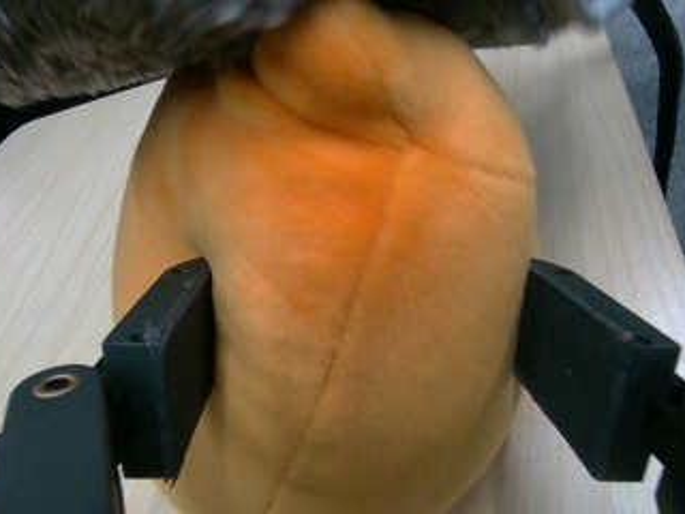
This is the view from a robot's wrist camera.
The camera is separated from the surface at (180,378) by 7.2cm.
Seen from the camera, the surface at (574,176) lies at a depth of 20.1cm.
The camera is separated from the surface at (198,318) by 7.9cm.
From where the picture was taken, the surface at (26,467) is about 4.8cm away.
